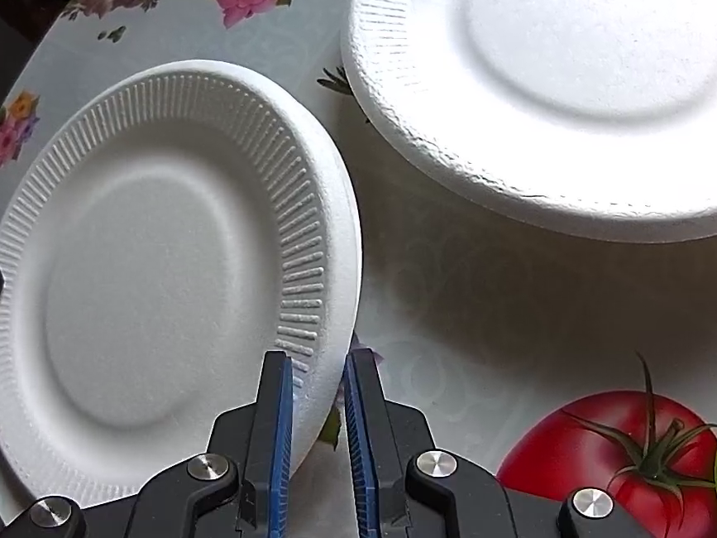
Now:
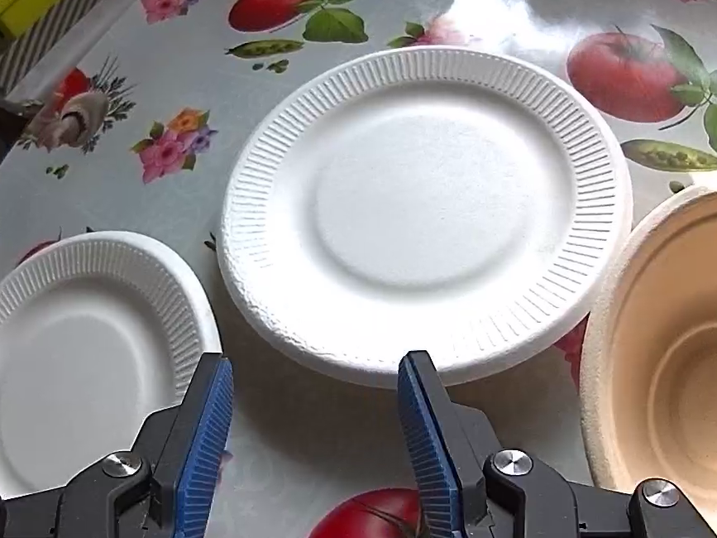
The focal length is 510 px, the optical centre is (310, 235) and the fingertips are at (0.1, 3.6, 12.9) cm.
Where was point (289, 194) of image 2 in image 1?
[432, 12]
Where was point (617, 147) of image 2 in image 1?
out of view
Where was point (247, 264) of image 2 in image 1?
[395, 89]
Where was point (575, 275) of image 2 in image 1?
out of view
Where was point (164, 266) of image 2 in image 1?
[268, 105]
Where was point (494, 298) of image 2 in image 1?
out of view
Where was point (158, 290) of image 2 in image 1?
[261, 137]
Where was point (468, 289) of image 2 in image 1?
[683, 121]
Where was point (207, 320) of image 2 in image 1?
[332, 174]
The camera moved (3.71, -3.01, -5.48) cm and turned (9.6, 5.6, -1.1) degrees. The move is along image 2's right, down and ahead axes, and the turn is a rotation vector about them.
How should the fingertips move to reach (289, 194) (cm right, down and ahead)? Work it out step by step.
In image 1: (432, 12)
Lens distortion: too large to triangulate
Depth by eye ≈ 23.1 cm
Right of the camera = (x − centre x) × depth / focal length = (289 − 310) × 23.1 / 510 = -1.0 cm
Down from the camera = (y − centre y) × depth / focal length = (194 − 235) × 23.1 / 510 = -1.9 cm
Offset = (right, down, depth) − fingertips = (-1.0, -1.9, 23.1) − (0.1, 3.6, 12.9) = (-1.1, -5.5, 10.2) cm
Between the fingers? no
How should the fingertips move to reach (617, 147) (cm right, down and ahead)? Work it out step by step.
In image 1: out of view, so can't triangulate
Depth by eye ≈ 18.3 cm
Right of the camera ≈ 12.8 cm
Down from the camera ≈ -3.7 cm
Offset = (right, down, depth) − fingertips = (12.8, -3.7, 18.3) − (0.1, 3.6, 12.9) = (12.7, -7.3, 5.4) cm
Between the fingers? no
